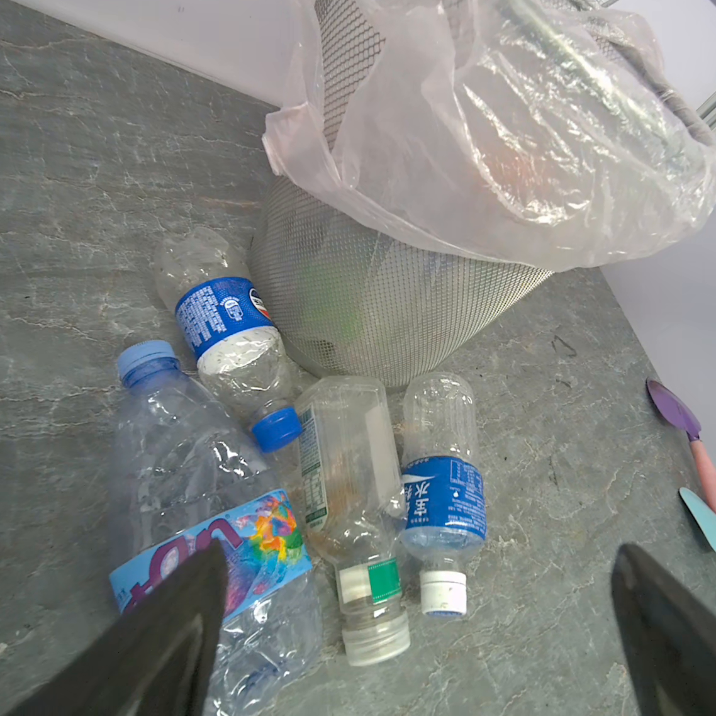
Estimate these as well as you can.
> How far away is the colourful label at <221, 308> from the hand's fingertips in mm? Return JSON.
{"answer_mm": 237}
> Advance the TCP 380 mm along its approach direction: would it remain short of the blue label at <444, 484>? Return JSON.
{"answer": false}
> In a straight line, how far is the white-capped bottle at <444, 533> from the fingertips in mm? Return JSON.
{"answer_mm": 207}
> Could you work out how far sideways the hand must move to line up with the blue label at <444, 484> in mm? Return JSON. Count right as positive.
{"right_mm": 29}
